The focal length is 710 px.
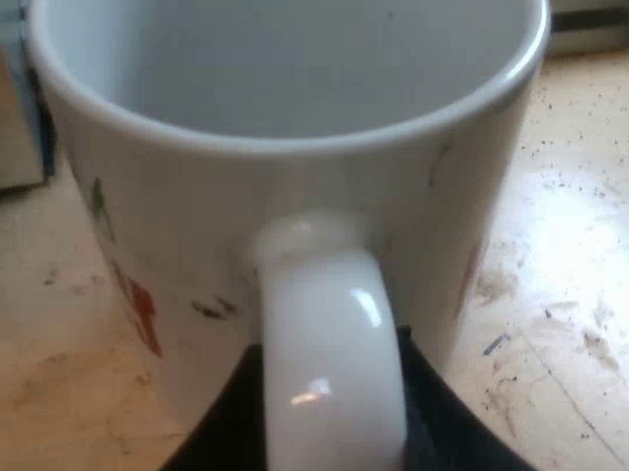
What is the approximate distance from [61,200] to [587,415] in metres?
0.161

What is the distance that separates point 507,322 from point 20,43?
6.35 inches

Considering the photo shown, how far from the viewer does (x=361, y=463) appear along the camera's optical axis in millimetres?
81

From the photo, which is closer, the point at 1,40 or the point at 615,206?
the point at 1,40

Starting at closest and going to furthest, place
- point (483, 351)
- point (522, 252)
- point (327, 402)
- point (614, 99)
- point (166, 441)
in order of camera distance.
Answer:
point (327, 402), point (166, 441), point (483, 351), point (522, 252), point (614, 99)

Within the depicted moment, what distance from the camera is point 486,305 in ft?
0.657

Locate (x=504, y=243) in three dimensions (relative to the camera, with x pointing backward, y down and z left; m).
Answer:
(-0.217, 0.002, -0.058)

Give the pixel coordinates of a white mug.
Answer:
[285,106]

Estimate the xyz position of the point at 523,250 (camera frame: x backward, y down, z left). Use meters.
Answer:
(-0.215, 0.005, -0.063)

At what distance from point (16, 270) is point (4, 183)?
3.4 cm

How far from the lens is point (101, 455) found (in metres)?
0.163

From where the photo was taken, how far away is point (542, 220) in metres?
0.225

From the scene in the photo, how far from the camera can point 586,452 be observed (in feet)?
0.562

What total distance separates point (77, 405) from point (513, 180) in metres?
0.151

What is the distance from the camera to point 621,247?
218 millimetres

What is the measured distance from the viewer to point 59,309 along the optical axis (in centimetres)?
19.0

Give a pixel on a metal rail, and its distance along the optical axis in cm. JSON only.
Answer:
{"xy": [605, 1], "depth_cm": 26.7}

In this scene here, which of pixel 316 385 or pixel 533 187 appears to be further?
pixel 533 187

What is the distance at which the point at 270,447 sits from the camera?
0.082 m
